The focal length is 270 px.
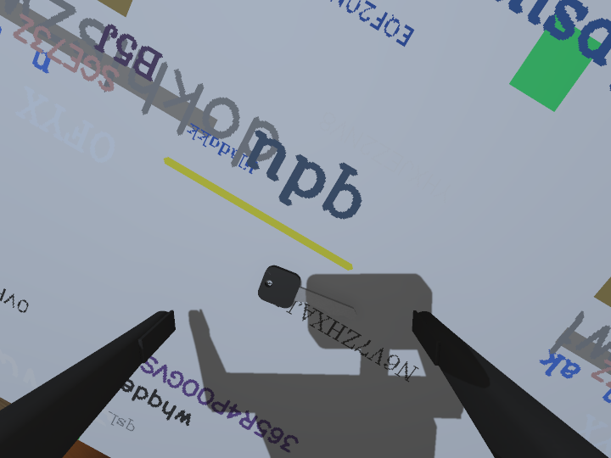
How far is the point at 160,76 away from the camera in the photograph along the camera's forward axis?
12.7cm

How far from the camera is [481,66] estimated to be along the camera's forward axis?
0.118m

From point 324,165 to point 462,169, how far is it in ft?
0.211

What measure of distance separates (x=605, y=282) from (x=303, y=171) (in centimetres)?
15.6

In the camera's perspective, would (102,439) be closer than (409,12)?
No

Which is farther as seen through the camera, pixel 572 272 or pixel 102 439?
pixel 102 439

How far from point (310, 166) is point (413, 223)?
2.27 inches

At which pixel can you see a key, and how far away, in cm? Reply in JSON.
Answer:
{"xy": [293, 291], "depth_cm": 13.7}

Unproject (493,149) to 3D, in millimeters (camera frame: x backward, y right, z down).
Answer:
(-123, 87, -37)

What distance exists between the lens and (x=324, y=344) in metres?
0.144

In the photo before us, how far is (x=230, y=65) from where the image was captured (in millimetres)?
125

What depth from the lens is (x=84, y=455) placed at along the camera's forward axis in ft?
0.722

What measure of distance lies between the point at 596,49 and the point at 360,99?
0.331 ft

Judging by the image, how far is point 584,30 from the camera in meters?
0.113

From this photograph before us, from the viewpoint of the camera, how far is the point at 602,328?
133 mm

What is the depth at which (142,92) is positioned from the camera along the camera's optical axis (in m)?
0.129

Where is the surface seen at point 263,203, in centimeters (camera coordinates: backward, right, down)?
(-13.4, -2.1, -1.3)
